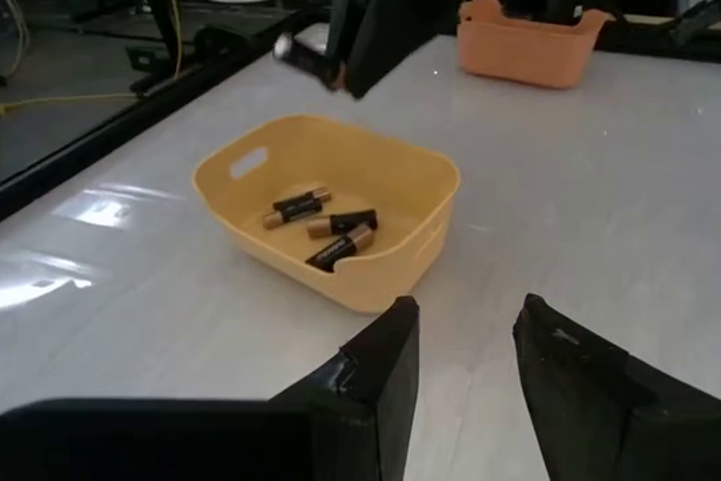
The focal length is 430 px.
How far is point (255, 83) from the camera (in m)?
0.504
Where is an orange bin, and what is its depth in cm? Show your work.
Pixel: (534, 52)
Opposite edges: (458, 38), (591, 50)
Span in pixels = √((591 − 458)² + (50 − 38)²) = 134 px
Physical span ≈ 14.7 cm
Distance = focal length × physical span ÷ span in pixels = 430 × 14.7 ÷ 134 = 47.2 cm
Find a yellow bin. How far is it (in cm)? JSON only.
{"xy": [306, 152], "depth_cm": 32.8}
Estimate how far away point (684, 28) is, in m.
0.507
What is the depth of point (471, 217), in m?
0.322
